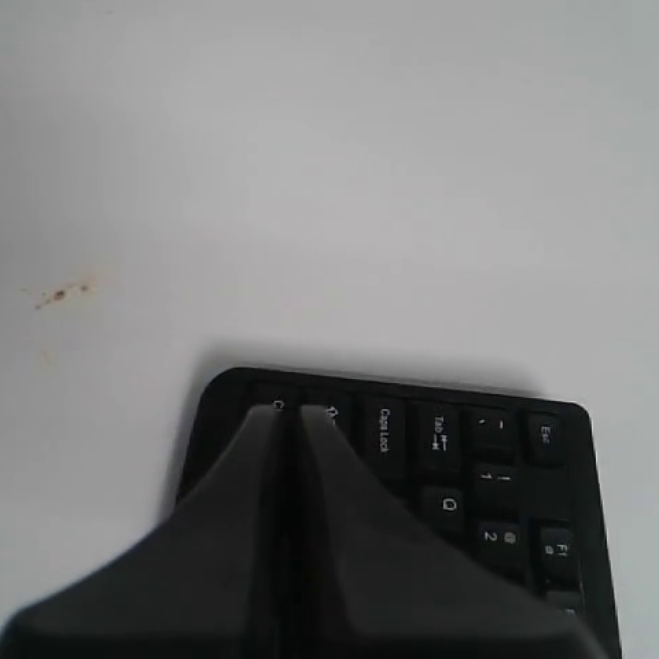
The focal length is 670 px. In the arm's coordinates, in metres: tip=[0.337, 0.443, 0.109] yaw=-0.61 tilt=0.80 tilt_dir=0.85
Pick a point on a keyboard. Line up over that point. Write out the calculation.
Keyboard: at (494, 470)
Spot straight below the gripper: (234, 553)
Offset right in the picture ≈ 0.085 m
Offset up in the picture ≈ 0.027 m
Picture right, in the arm's axes = (cos(yaw), sin(yaw)) = (cos(-0.61), sin(-0.61)) = (0.820, -0.573)
Picture up, in the arm's axes = (-sin(yaw), cos(yaw)) = (0.573, 0.820)
Move = offset right × picture right + offset up × picture up = 0.085 × (0.820, -0.573) + 0.027 × (0.573, 0.820) = (0.085, -0.027) m
Target = tip + move = (0.337, 0.443) + (0.085, -0.027) = (0.422, 0.416) m
Length of the move = √(0.085² + (-0.027)²) = 0.089 m
Lined up to begin with (within 0.02 m)? 0.089 ≥ 0.02, so no
